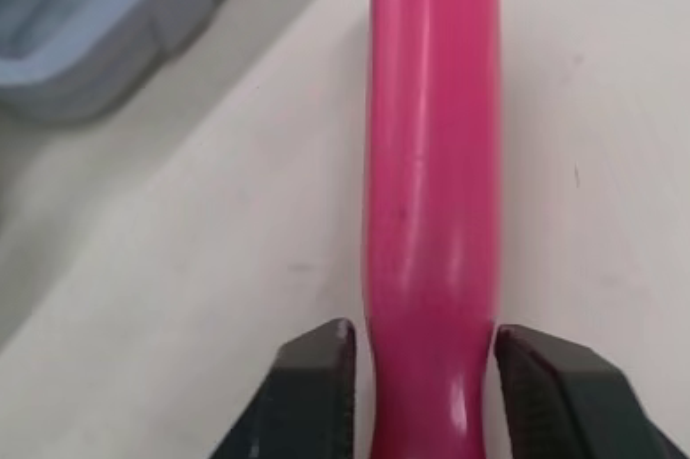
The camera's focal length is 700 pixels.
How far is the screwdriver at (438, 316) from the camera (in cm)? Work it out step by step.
True size: about 1.9 cm
Edge pixels: (368, 316), (493, 316)
Size in pixels = 493 - 368 = 125 px
Distance = focal length * true size / size in pixels = 700 * 1.9 / 125 = 10.6 cm
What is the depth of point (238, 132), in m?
0.121
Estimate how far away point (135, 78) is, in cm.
12.5
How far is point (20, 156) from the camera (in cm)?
12.2
